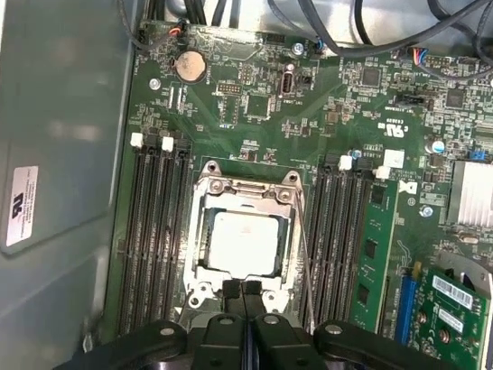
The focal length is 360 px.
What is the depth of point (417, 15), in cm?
25.4
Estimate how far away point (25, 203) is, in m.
0.143
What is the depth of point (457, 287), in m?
0.193
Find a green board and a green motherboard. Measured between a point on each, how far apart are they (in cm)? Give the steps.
Green board: pixel (343, 107), depth ≈ 24.3 cm
Green motherboard: pixel (373, 131), depth ≈ 24.3 cm
Gap across the image ≈ 2.6 cm
Depth gap = 24.3 − 24.3 = 0.0 cm
Straight-line distance = √(gap across the image² + depth gap²) = √(2.6² + 0.0²) = 2.6 cm
